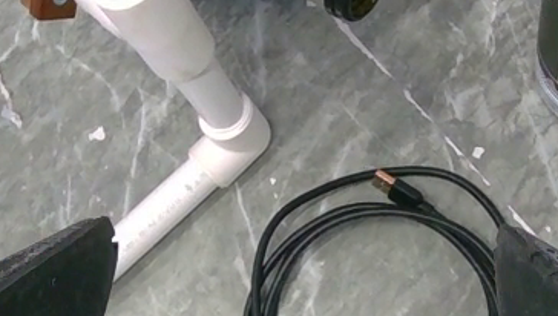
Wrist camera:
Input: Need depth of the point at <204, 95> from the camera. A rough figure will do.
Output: 35 cm
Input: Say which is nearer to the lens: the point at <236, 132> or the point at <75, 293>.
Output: The point at <75, 293>
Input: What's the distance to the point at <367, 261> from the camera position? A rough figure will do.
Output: 39 cm
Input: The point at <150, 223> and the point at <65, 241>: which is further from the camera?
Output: The point at <150, 223>
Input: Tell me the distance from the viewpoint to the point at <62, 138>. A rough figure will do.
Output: 48 cm
